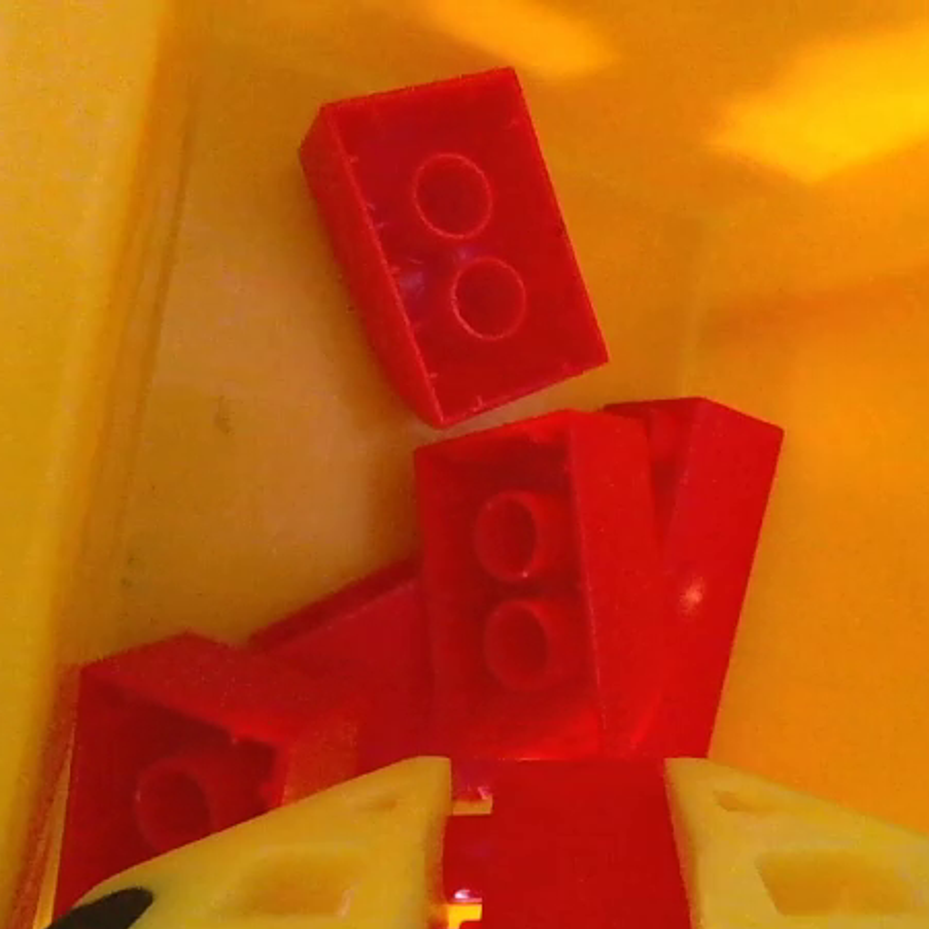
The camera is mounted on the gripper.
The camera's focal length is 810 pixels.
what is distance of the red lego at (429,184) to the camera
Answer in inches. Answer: Looks like 4.9 in.
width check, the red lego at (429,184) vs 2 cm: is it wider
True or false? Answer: True
